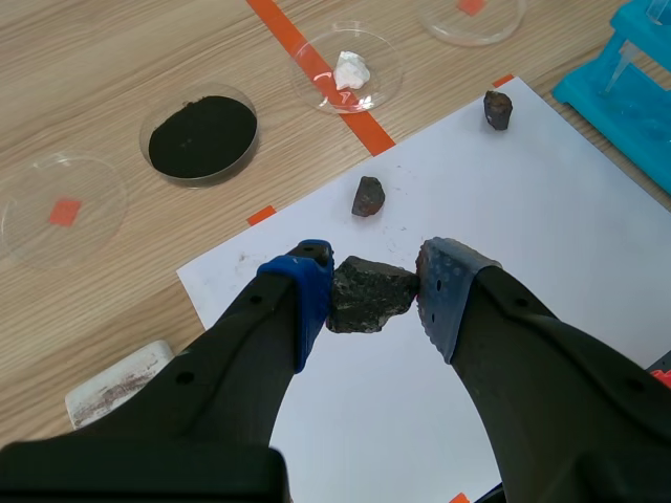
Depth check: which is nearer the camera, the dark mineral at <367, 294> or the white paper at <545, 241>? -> The dark mineral.
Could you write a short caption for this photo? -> A gripper lifts a dark rock above a sheet of white paper.
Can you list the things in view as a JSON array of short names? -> ["robot gripper", "dark rock held in the gripper", "two small dark rocks", "white paper", "clear round dishes", "dish of black powder", "white lump in a dish", "orange tape", "white block with dark smudges", "blue rack", "wooden table"]
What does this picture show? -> A black two-fingered gripper with blue tips holds a dark rock over white paper on a wooden table, with smaller rocks, round dishes and a blue rack around it.
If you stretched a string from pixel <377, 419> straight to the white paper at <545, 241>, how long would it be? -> About 16.1 centimeters.
